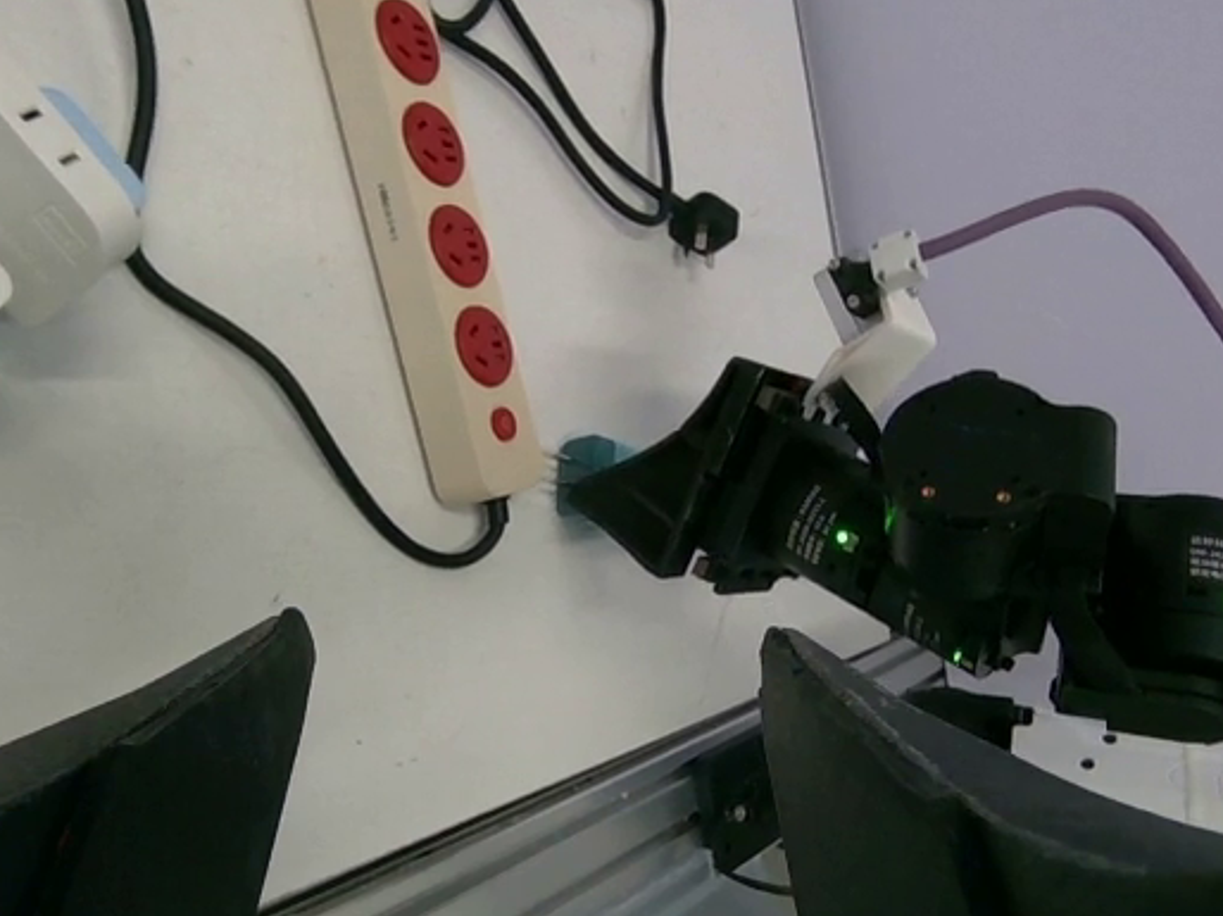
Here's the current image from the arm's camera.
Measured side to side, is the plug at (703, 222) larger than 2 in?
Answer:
No
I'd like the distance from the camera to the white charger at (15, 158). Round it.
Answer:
23 cm
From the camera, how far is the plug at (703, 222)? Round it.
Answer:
57 cm
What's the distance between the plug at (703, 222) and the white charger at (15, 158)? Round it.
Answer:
42 cm
